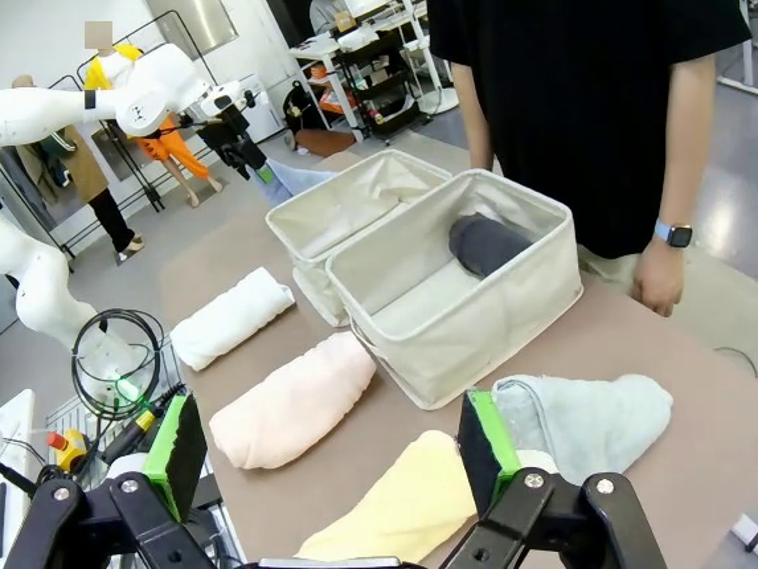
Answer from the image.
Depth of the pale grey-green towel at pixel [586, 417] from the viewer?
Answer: About 34.9 cm.
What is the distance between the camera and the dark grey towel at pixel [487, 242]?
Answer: About 65.1 cm.
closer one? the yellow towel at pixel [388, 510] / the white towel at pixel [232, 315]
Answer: The yellow towel.
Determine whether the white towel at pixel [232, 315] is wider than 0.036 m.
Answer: Yes.
